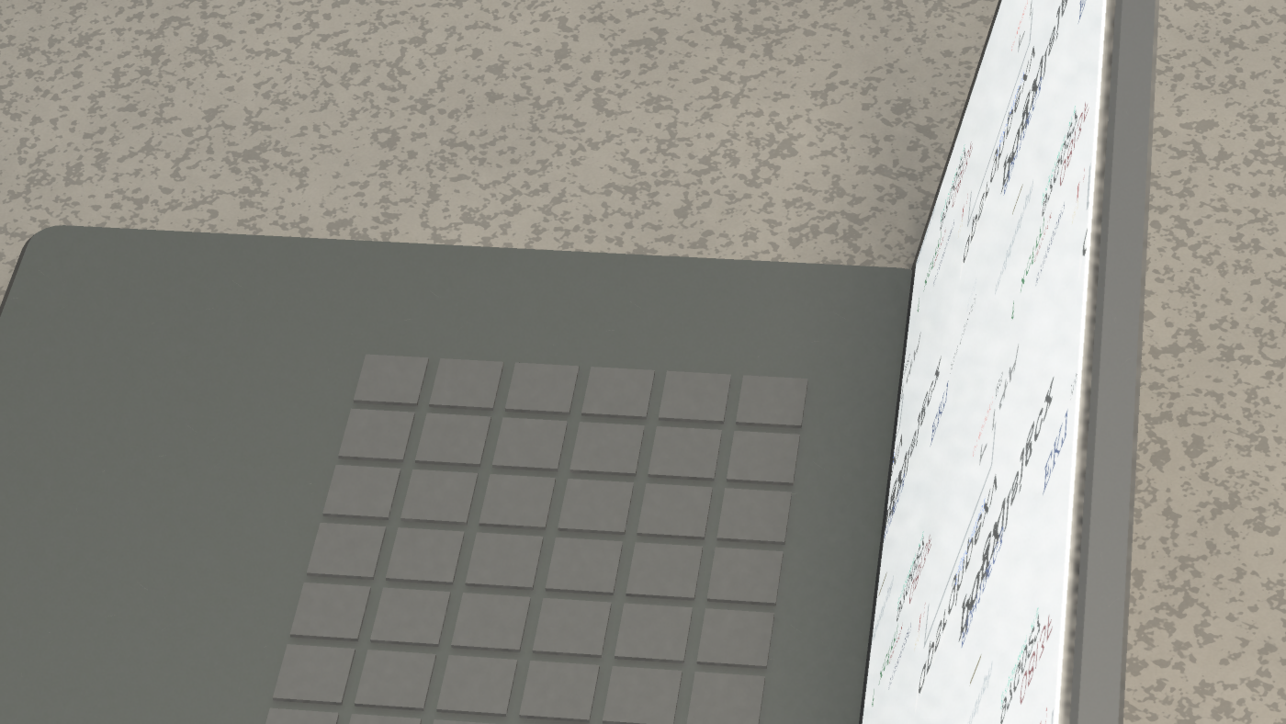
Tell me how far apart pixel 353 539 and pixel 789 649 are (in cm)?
10.9

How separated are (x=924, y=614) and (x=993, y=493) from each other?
6.7cm

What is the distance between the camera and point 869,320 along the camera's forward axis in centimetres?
86.5

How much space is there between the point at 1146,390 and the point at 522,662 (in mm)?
177

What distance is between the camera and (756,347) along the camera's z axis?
0.860 meters

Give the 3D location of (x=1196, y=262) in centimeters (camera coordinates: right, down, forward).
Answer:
(14.2, -2.6, 89.0)

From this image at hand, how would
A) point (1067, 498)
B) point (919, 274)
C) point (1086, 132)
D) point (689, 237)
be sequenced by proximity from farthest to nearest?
point (689, 237) > point (919, 274) > point (1086, 132) > point (1067, 498)

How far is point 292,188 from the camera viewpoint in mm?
931

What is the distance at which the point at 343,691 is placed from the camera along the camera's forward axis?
2.587 feet

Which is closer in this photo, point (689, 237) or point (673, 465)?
point (673, 465)

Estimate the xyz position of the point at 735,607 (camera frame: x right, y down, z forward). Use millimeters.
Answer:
(21, 57, 801)

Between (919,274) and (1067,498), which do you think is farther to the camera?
(919,274)

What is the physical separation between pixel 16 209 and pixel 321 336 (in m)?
0.111

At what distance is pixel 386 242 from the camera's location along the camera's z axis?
896mm

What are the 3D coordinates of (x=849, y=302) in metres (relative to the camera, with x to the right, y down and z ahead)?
(0.052, -0.015, 0.870)

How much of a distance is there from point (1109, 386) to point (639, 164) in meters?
0.387

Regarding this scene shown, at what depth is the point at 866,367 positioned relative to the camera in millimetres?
853

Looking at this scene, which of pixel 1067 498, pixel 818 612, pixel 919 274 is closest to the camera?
pixel 1067 498

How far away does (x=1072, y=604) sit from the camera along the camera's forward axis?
527mm

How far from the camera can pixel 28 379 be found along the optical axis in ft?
2.847

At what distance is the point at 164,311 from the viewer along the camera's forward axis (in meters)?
0.882

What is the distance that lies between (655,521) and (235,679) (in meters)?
0.106
